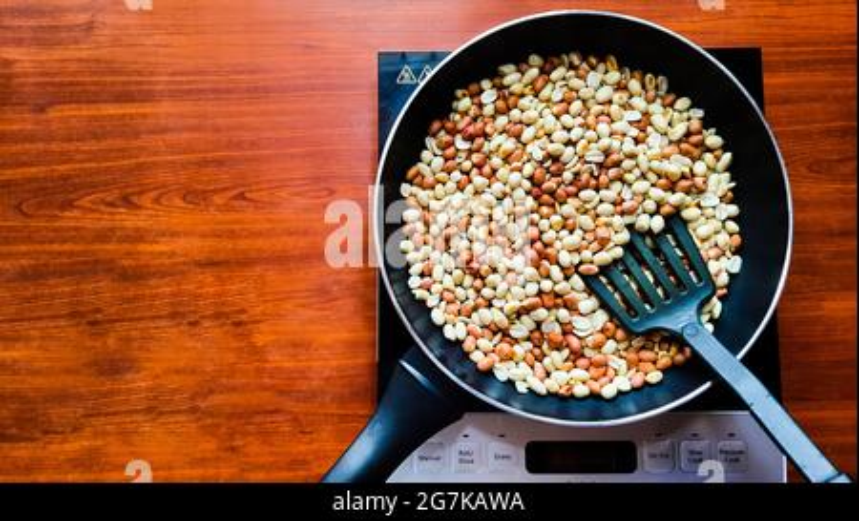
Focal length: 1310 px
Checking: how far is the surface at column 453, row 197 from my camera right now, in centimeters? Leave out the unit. 93.9
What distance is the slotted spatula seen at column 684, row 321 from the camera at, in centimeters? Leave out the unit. 89.7
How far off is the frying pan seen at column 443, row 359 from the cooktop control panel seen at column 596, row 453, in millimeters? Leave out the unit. 129
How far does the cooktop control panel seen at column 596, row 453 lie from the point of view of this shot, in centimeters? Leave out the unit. 93.2
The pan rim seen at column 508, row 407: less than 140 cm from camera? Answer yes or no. yes
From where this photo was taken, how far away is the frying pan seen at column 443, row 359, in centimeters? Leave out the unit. 91.2
